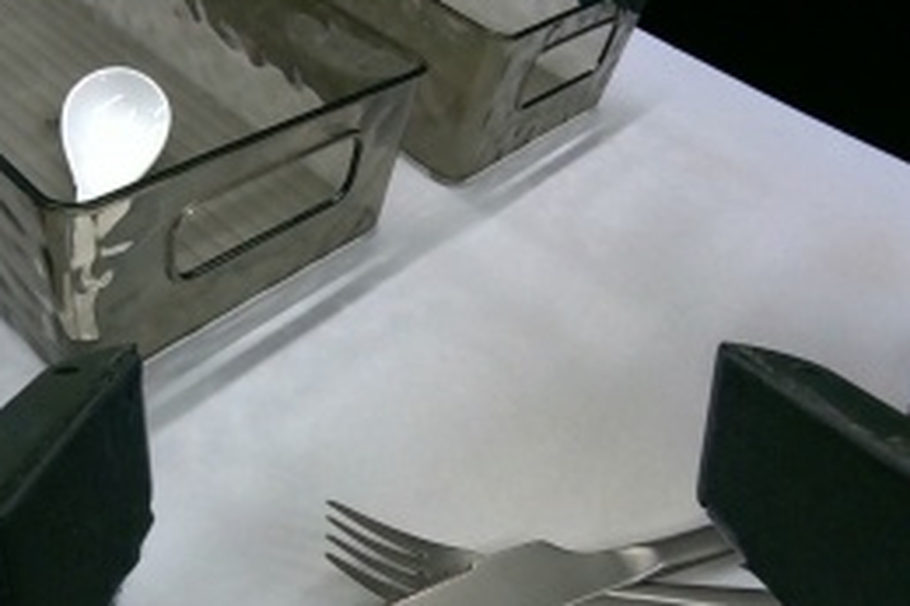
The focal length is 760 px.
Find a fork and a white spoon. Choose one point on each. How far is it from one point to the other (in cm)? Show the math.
Fork: at (397, 562), depth ≈ 22.2 cm
White spoon: at (117, 110), depth ≈ 31.1 cm
Offset across the image ≈ 19.4 cm
Depth offset = 31.1 − 22.2 = 8.9 cm
Total distance = √(offset across the image² + depth offset²) = √(19.4² + 8.9²) = 21.3 cm
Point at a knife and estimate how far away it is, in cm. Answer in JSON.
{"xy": [533, 579], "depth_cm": 21.8}
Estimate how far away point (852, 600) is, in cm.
7.5
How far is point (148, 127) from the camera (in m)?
0.311
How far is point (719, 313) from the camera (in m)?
0.336
